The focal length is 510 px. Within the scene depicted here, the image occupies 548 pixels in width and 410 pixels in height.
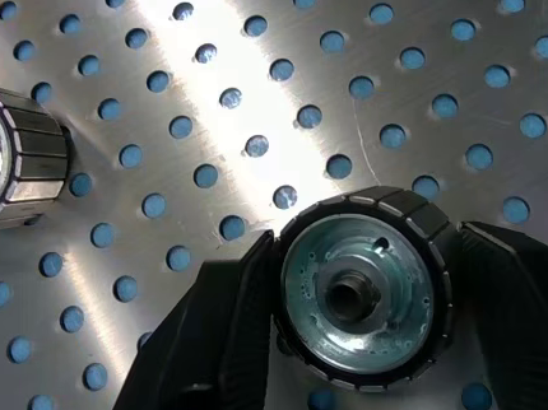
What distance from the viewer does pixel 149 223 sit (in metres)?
0.129

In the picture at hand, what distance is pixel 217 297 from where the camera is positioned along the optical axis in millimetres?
83

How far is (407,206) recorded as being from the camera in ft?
0.338

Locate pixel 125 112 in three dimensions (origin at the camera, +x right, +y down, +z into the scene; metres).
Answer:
(-0.039, -0.025, 0.136)

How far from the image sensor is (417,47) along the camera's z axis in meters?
0.120

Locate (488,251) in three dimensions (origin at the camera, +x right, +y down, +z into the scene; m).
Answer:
(0.043, 0.009, 0.097)

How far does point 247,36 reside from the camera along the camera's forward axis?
5.19 inches

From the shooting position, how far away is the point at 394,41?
121 millimetres

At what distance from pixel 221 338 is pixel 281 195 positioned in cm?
5.3

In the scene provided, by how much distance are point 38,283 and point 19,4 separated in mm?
82

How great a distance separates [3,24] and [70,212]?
2.46 inches

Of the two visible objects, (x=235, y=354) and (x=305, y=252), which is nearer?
(x=235, y=354)

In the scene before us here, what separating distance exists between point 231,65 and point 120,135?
0.034 m

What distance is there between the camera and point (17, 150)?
0.125 metres

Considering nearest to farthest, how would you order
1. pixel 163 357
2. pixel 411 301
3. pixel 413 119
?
pixel 163 357 < pixel 411 301 < pixel 413 119

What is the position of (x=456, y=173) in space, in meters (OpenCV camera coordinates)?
(0.042, -0.007, 0.112)

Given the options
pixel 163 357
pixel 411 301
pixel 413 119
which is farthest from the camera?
pixel 413 119

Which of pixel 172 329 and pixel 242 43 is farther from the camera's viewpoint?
pixel 242 43

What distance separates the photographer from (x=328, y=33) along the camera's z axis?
0.415ft

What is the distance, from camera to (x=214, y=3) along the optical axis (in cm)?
13.6

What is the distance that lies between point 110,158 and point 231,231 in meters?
0.038

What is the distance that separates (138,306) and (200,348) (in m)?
0.060

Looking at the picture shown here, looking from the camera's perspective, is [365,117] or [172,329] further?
[365,117]
